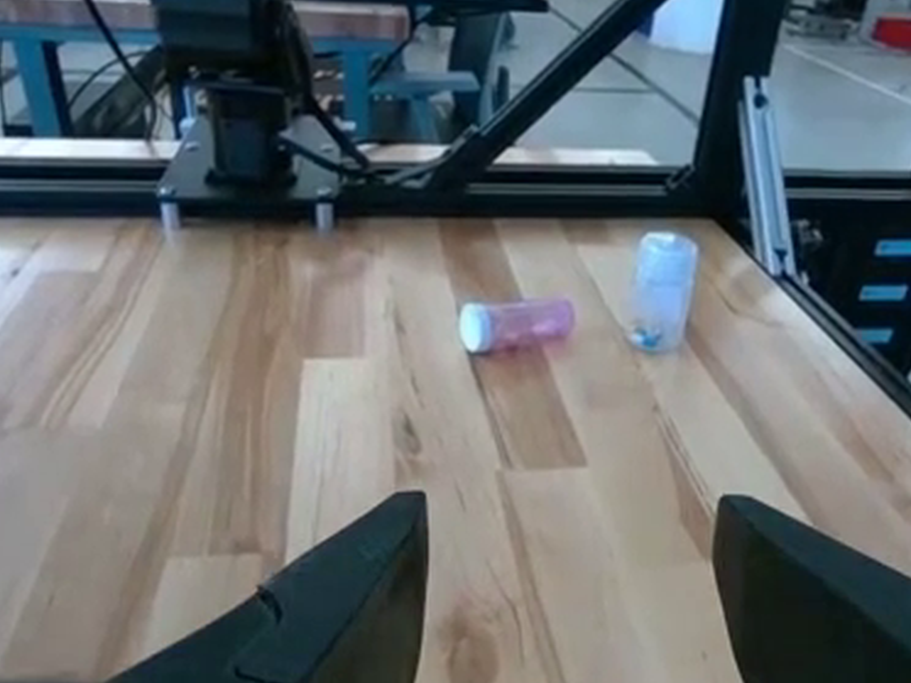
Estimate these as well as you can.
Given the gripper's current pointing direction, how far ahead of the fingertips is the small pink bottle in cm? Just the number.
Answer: 32.6
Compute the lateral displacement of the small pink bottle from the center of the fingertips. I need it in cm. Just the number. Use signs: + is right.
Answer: -1.9
